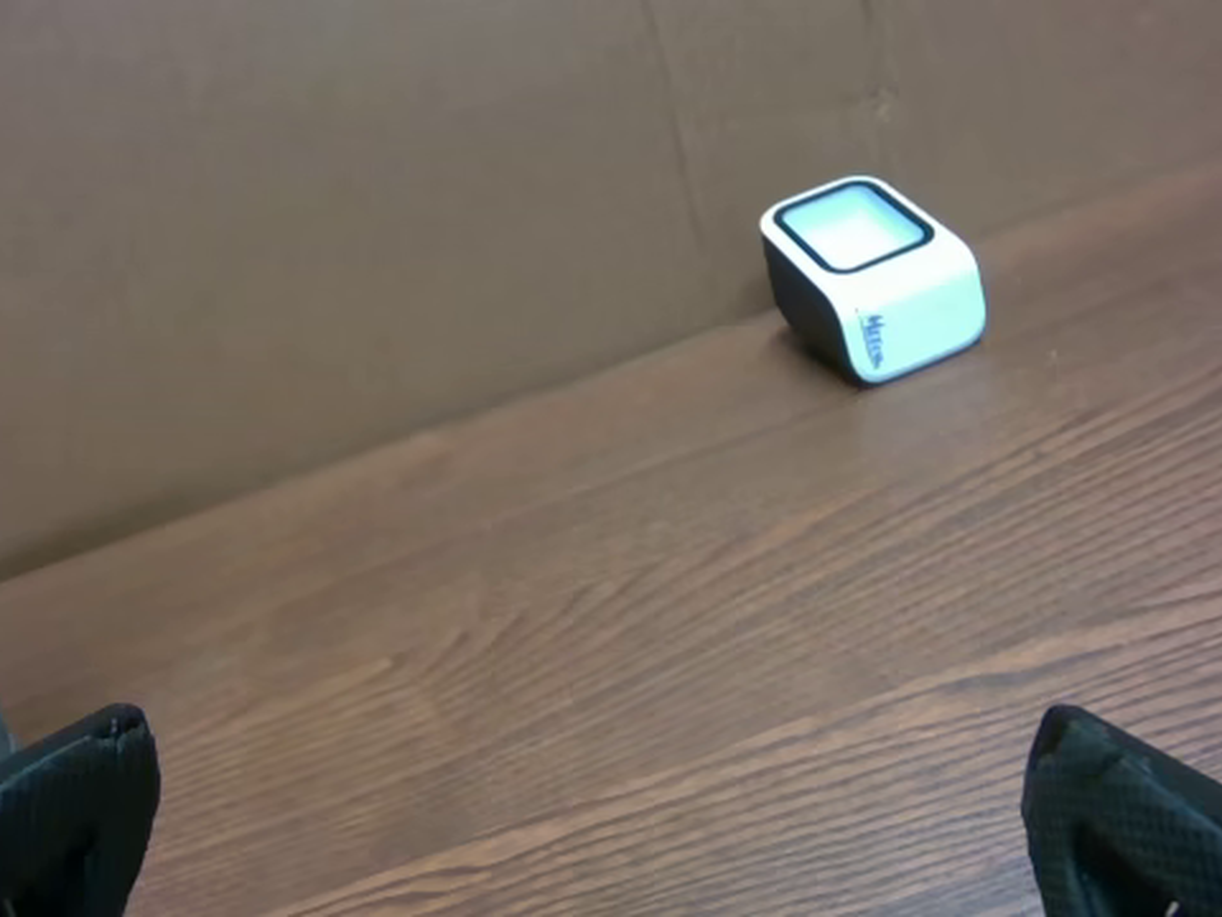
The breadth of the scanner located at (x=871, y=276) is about 113 millimetres.
